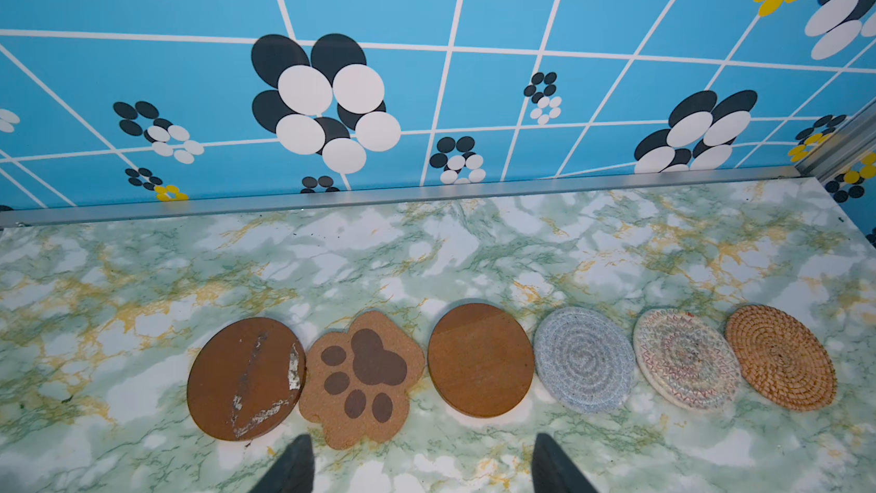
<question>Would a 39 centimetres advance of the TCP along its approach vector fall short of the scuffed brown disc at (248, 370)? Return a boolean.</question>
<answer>false</answer>
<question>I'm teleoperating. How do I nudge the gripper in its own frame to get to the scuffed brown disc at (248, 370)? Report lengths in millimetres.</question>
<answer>168 millimetres to the left / 167 millimetres down / 202 millimetres forward</answer>
